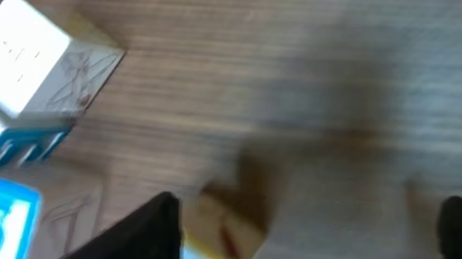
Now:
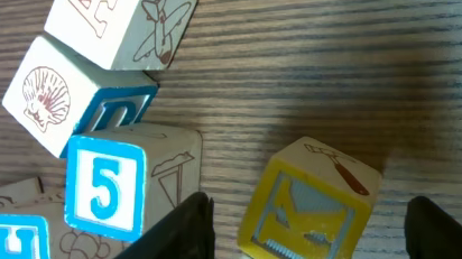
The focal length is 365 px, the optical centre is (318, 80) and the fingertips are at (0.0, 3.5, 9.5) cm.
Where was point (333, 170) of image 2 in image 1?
[216, 235]
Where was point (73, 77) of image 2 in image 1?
out of view
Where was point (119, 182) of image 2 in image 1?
[7, 223]
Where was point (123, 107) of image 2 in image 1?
[32, 143]
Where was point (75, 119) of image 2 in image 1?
out of view
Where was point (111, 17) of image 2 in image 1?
[32, 64]
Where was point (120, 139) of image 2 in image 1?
[19, 180]
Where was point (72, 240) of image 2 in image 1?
out of view
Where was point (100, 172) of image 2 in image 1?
out of view
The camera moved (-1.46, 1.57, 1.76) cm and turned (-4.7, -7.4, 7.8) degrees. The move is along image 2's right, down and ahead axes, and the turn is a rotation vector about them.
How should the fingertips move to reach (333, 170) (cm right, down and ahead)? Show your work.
In image 1: (216, 235)
Lens distortion: small
Without the rotation = (216, 235) rotated by (4.7, 7.4, -7.8) degrees = (286, 206)
Disparity in x = 286 − 333 = -47 px
Pixels from centre = 286 − 318 = -32 px
Depth = (focal length × move right − pixels from centre × move ahead) / disparity = (365 × (-1.46) − (-32) × 1.76) / (-47) = (-532.9 − (-56.32)) / (-47) = -476.58 / (-47) = 10.1 cm
Right of the camera = (x − centre x) × depth / focal length = (333 − 318) × 10.1 / 365 = 0.4 cm
Down from the camera = (y − centre y) × depth / focal length = (170 − 80) × 10.1 / 365 = 2.5 cm
Offset = (right, down, depth) − fingertips = (0.4, 2.5, 10.1) − (0.0, 3.5, 9.5) = (0.4, -1.0, 0.6) cm
If I closed now, would that point be between the fingertips? maybe
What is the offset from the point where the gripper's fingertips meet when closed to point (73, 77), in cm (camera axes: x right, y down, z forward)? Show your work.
In image 1: out of view, so can't triangulate
Depth by eye ≈ 11.5 cm
Right of the camera = (x − centre x) × depth / focal length = (73 − 318) × 11.5 / 365 = -7.7 cm
Down from the camera = (y − centre y) × depth / focal length = (77 − 80) × 11.5 / 365 = -0.1 cm
Offset = (right, down, depth) − fingertips = (-7.7, -0.1, 11.5) − (0.0, 3.5, 9.5) = (-7.7, -3.6, 2.0) cm
If I closed now, would that point be between the fingertips? no
